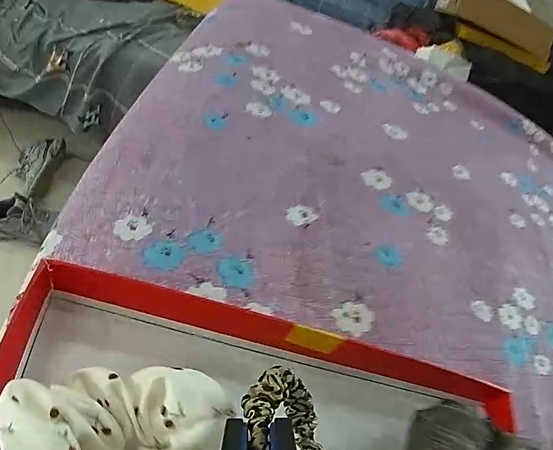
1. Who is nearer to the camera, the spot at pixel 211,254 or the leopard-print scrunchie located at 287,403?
the leopard-print scrunchie located at 287,403
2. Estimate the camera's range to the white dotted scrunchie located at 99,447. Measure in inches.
4.6 in
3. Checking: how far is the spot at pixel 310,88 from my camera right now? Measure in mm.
388 mm
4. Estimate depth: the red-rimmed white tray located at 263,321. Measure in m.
0.182 m
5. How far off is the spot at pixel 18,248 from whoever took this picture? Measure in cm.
99.0 cm
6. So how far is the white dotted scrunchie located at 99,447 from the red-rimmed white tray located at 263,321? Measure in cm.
9.0 cm
